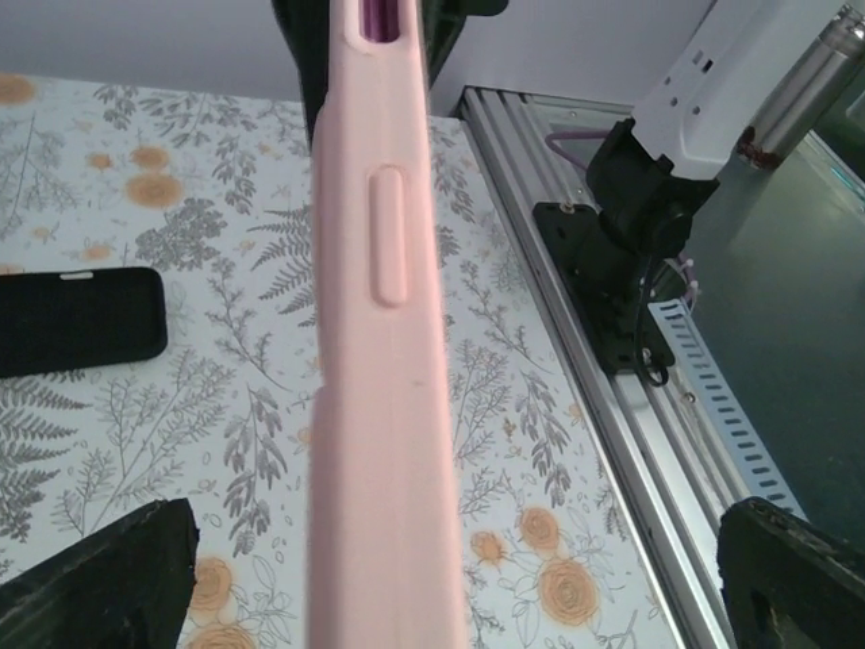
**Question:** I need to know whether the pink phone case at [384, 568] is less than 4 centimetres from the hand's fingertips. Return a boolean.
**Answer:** False

